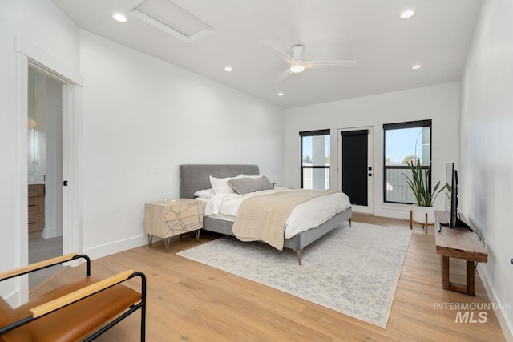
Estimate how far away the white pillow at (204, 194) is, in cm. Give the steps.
Edges: (194, 196), (214, 192)
Physical size ≈ 34.3 cm
Apparent size = √((214 − 194)² + (196 − 192)²) = 20 px
Focal length ≈ 240 px
Distance from the camera = focal length × physical size / apparent size = 240 × 34.3 / 20 = 411.6 cm
